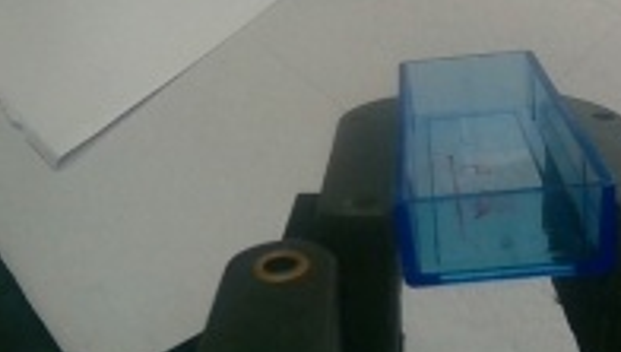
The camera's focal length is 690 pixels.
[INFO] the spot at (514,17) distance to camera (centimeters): 23.1
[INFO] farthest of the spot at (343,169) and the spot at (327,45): spot at (327,45)
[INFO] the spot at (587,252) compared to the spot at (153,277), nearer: spot at (587,252)
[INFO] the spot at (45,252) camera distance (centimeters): 22.9
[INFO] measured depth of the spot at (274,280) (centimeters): 7.1
